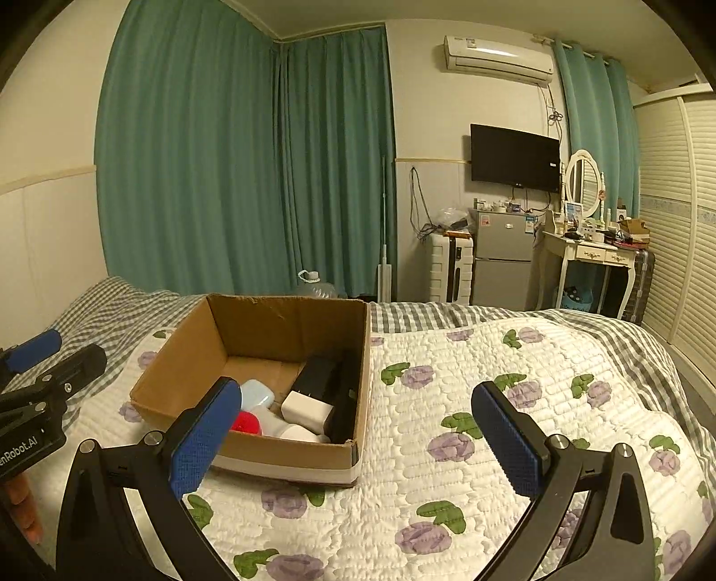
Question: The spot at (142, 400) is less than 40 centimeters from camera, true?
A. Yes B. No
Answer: A. Yes

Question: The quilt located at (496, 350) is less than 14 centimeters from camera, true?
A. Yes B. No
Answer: B. No

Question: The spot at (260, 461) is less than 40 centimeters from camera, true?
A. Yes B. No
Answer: A. Yes

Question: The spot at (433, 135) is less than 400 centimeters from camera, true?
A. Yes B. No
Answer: A. Yes

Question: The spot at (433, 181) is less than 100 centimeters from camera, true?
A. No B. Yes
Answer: A. No

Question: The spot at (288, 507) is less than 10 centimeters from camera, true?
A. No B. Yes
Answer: A. No

